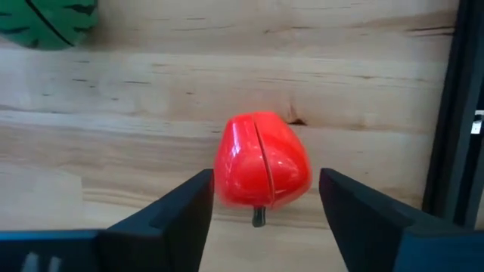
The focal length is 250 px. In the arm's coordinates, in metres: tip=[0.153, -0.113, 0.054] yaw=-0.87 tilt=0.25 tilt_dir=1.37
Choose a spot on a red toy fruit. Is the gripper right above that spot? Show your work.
Red toy fruit: at (263, 169)
Spot straight below the gripper: (269, 172)
Offset right in the picture ≈ -0.004 m
Offset up in the picture ≈ 0.002 m
Picture right, in the arm's axes = (cos(yaw), sin(yaw)) = (cos(-0.87), sin(-0.87)) = (0.645, -0.764)
Picture up, in the arm's axes = (-sin(yaw), cos(yaw)) = (0.764, 0.645)
Move = offset right × picture right + offset up × picture up = -0.004 × (0.645, -0.764) + 0.002 × (0.764, 0.645) = (-0.001, 0.004) m
New position = tip + move = (0.153, -0.113) + (-0.001, 0.004) = (0.152, -0.109) m
Distance to move = √((-0.001)² + 0.004²) = 0.004 m
Lined up (within 0.02 m)? 0.004 < 0.02, so yes
